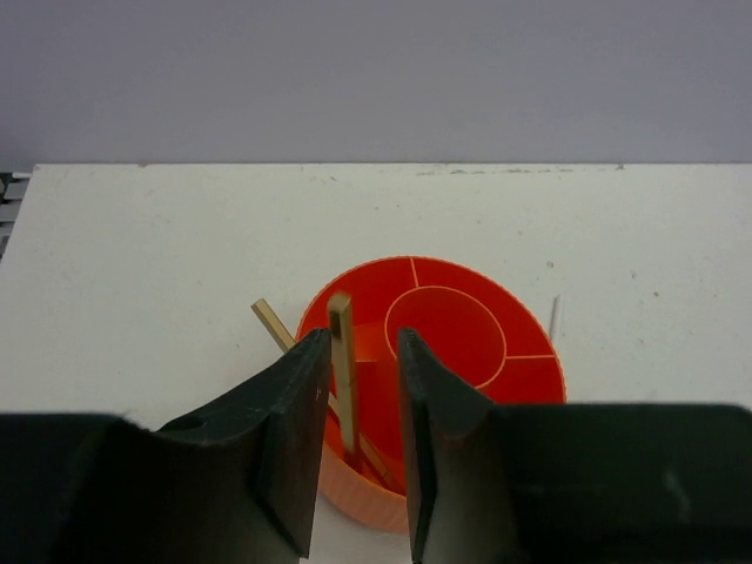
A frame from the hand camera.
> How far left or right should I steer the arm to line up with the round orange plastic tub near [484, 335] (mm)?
Right by 62 mm.
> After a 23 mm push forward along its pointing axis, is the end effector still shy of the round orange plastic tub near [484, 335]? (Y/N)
Y.
